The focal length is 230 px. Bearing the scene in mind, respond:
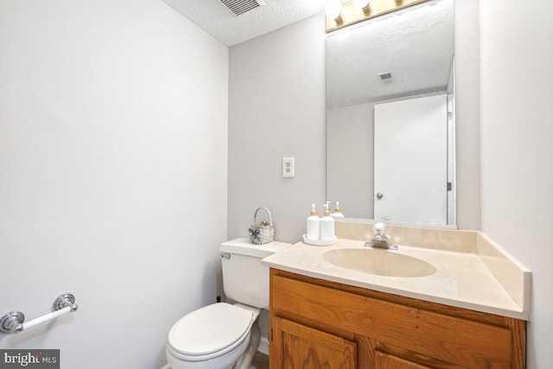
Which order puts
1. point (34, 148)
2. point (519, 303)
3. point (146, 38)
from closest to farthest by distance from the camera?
point (519, 303)
point (34, 148)
point (146, 38)

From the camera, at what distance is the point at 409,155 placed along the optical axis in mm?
1206

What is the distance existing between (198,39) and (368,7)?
111 centimetres

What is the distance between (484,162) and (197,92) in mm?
1670

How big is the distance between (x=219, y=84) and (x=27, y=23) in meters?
1.03

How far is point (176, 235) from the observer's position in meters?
1.43

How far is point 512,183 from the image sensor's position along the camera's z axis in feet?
2.25

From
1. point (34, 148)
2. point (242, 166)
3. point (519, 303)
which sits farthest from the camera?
point (242, 166)

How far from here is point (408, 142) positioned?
1.21m

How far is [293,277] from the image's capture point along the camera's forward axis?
0.95m

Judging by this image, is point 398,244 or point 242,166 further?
point 242,166

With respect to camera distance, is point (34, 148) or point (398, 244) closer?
point (34, 148)

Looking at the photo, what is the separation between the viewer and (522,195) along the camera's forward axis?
618mm

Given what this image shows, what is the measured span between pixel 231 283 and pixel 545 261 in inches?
56.3

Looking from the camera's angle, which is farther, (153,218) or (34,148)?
(153,218)

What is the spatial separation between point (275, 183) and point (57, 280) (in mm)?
1197

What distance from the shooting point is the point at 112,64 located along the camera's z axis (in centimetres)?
112

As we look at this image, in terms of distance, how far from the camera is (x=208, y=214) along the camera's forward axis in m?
1.66

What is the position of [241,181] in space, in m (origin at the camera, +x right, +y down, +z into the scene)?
(-0.27, -0.03, 1.75)

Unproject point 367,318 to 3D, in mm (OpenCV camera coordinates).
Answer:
(316, 465, 781)

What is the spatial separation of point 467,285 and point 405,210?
1.66 feet

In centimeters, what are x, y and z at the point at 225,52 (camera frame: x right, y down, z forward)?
(-41, -106, 180)

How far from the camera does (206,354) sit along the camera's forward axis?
996mm
